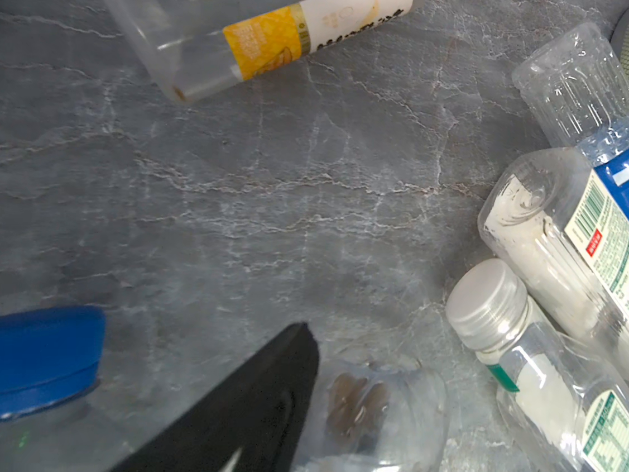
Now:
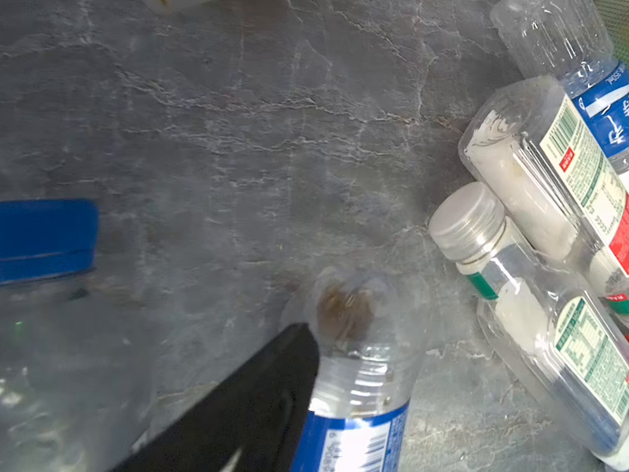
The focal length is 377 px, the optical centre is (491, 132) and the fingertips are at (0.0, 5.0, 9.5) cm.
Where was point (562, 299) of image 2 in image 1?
[590, 394]
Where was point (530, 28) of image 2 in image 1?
[554, 94]
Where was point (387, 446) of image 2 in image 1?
out of view
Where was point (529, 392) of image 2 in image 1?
out of view
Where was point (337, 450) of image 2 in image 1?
out of view
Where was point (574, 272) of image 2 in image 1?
[602, 358]
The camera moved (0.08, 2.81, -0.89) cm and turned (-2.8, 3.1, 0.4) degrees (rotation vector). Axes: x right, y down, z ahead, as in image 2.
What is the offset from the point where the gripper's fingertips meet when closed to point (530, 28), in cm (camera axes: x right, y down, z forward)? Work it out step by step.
In image 1: (554, 94)
Lens distortion: small, but non-square pixels can throw off triangulation
Depth by eye ≈ 23.4 cm
Right of the camera ≈ 2.4 cm
Down from the camera ≈ -6.0 cm
From the fingertips = (right, down, depth) - fingertips = (2.4, -6.0, 23.4) - (0.0, 5.0, 9.5) = (2.4, -11.0, 13.9) cm
Is that point where the fingertips would close? no
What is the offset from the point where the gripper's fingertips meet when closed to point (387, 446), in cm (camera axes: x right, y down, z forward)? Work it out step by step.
In image 1: out of view, so can't triangulate
Depth by eye ≈ 14.7 cm
Right of the camera ≈ -4.1 cm
Down from the camera ≈ 11.5 cm
From the fingertips = (right, down, depth) - fingertips = (-4.1, 11.5, 14.7) - (0.0, 5.0, 9.5) = (-4.1, 6.5, 5.2) cm
Is that point where the fingertips would close? no
